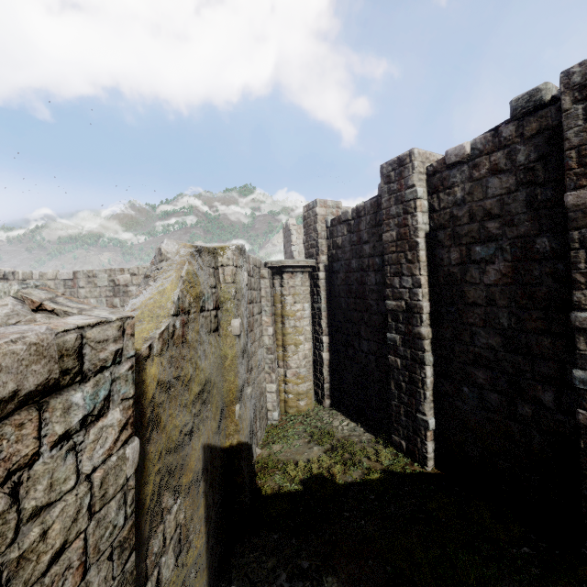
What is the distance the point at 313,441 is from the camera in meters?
9.66

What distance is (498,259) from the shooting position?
6.30 m

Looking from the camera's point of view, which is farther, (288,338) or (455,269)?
(288,338)

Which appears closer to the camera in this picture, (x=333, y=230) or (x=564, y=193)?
(x=564, y=193)

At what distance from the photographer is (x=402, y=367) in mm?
8297

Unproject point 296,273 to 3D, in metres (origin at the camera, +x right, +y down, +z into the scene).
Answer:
(0.13, -0.79, 11.77)

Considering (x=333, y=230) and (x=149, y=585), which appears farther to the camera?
(x=333, y=230)

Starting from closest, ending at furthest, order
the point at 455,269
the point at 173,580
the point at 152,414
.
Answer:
the point at 152,414 → the point at 173,580 → the point at 455,269

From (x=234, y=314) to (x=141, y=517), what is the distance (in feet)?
11.9

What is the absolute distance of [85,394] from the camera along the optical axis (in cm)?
209

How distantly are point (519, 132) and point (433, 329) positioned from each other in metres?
4.62

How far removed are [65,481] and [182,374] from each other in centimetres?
217

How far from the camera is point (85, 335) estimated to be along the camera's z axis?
2078mm

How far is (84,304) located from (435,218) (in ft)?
25.4

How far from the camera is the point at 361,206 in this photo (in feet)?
33.3

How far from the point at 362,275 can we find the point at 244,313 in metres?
4.98

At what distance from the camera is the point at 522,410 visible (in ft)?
19.7

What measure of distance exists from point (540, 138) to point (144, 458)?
8.23m

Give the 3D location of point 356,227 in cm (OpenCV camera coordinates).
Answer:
(224, -237, 1048)

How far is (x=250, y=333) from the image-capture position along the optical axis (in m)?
8.96

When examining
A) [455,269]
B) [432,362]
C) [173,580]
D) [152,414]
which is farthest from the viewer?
[432,362]

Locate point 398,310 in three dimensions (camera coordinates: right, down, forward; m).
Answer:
(2.97, 0.48, 8.30)

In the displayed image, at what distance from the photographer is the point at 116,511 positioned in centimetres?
244
